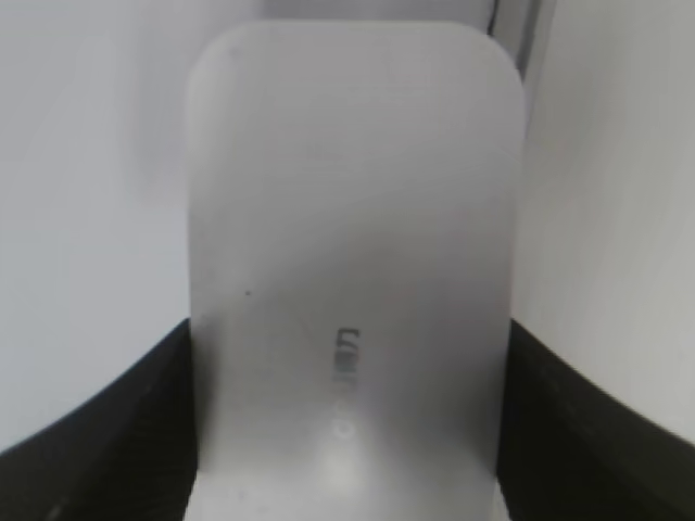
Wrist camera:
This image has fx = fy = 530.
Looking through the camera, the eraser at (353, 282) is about 10 cm away.
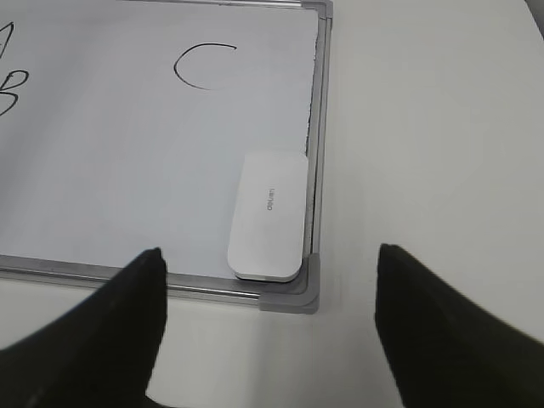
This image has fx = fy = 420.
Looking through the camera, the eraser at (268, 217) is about 35 cm away.
